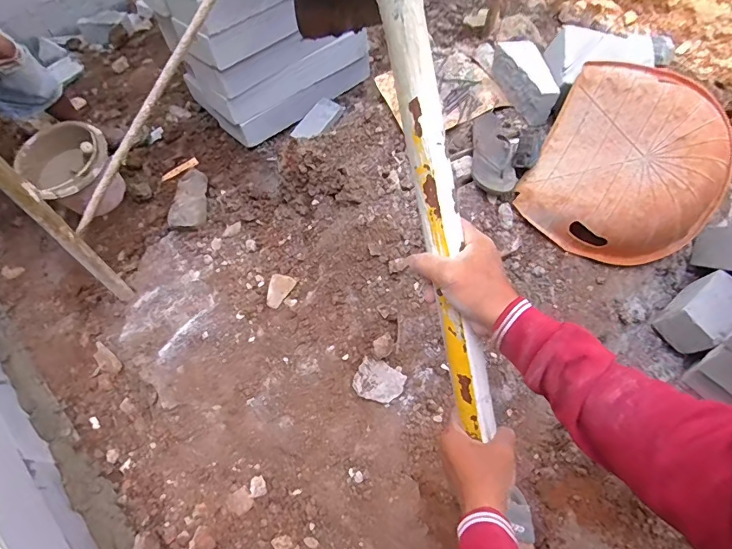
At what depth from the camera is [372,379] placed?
3.456 ft

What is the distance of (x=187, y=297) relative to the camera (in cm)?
125.7

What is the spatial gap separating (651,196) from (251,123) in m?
1.218

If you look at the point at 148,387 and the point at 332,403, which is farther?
the point at 148,387

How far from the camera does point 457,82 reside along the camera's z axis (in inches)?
45.43

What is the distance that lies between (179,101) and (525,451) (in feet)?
5.774

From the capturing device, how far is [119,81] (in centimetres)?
182.5

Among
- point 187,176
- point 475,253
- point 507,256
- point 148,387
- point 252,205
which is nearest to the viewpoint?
point 475,253

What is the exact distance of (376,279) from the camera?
1.088m

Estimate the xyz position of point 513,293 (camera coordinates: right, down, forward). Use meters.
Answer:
(0.145, 0.020, 0.418)

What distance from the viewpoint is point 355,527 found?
3.283 feet

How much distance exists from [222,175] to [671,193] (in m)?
1.321

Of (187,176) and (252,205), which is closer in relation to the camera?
(252,205)

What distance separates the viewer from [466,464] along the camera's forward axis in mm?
457

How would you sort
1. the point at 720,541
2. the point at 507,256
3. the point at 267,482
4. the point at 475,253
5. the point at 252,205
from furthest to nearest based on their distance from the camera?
the point at 252,205 > the point at 267,482 > the point at 507,256 > the point at 475,253 > the point at 720,541

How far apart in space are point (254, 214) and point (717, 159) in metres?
1.161

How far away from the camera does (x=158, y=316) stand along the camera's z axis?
1.241 metres

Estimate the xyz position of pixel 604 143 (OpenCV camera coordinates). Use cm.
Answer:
(52.6, -28.7, 94.4)

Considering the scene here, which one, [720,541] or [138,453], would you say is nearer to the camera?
[720,541]

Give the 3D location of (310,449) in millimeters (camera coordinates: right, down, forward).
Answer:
(-139, 445, 1062)

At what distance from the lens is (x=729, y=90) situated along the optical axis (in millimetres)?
1977

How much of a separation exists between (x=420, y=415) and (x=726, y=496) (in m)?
0.784

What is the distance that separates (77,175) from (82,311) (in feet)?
1.386
